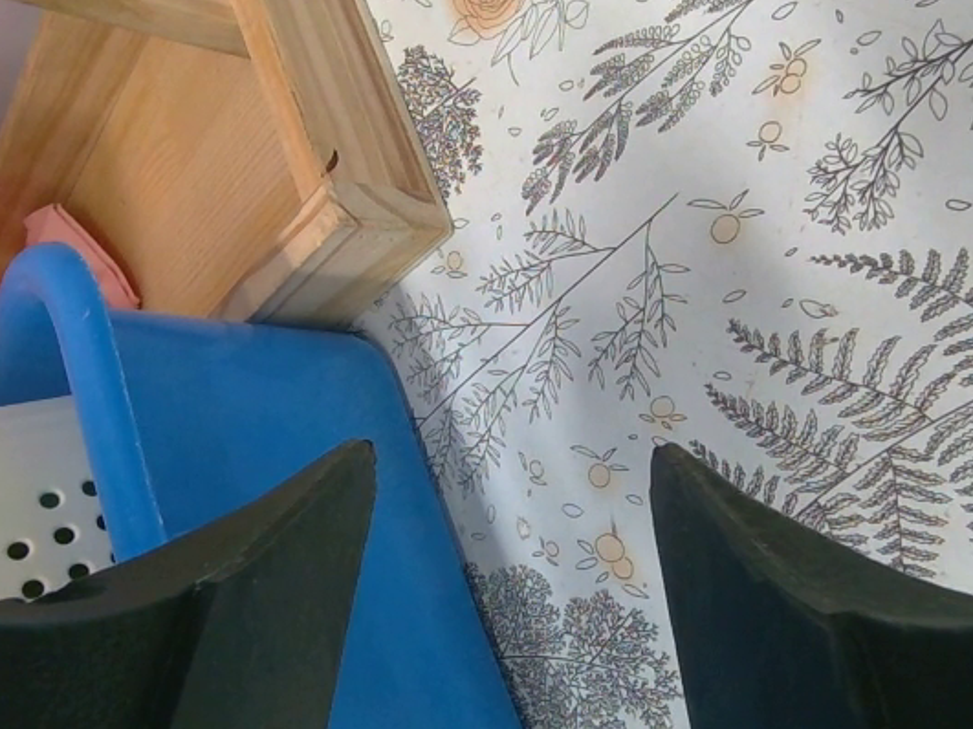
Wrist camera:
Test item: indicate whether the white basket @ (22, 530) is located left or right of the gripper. The answer is left.
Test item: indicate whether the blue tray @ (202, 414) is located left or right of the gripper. The answer is left.
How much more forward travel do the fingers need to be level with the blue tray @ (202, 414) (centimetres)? 4.3 cm more.
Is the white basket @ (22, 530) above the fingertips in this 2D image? No.
